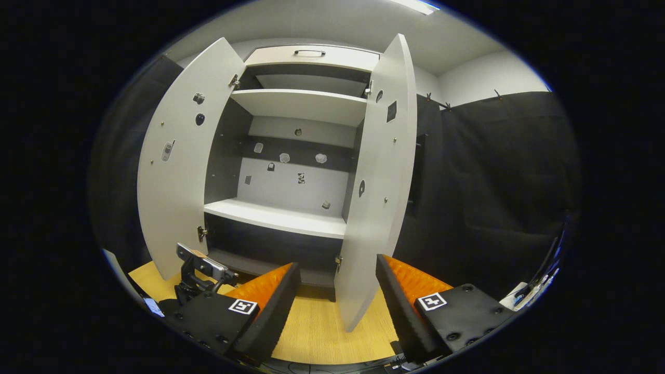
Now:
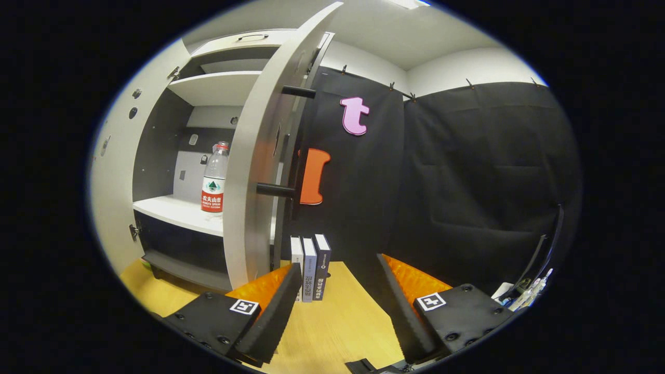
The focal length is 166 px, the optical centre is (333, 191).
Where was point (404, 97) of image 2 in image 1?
[440, 107]
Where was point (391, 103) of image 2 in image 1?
[430, 113]
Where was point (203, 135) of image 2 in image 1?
[266, 144]
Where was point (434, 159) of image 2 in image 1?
[469, 167]
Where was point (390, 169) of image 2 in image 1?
[432, 176]
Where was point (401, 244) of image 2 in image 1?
[438, 244]
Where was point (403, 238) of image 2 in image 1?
[441, 238]
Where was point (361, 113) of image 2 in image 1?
hidden
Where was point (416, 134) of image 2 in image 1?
[453, 143]
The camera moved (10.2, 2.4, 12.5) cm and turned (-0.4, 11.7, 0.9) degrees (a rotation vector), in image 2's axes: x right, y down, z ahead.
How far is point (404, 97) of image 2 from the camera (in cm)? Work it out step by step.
Same point in image 1: (440, 107)
Lens distortion: too large to triangulate
Depth ≈ 103.4 cm
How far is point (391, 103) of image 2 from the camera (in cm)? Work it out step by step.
Same point in image 1: (430, 113)
Lens distortion: too large to triangulate
Depth ≈ 95.8 cm
